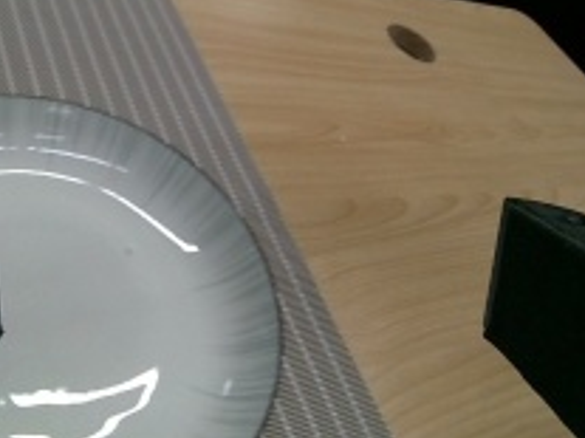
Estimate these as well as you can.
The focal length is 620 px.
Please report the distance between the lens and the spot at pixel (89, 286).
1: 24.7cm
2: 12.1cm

1

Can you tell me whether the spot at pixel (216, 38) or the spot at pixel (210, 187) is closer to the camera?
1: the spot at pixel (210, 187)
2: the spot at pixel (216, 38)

1

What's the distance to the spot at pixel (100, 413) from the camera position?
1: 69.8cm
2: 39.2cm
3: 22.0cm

3

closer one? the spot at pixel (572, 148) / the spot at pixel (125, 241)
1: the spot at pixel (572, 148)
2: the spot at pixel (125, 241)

2

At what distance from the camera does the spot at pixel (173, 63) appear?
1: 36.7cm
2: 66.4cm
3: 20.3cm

1

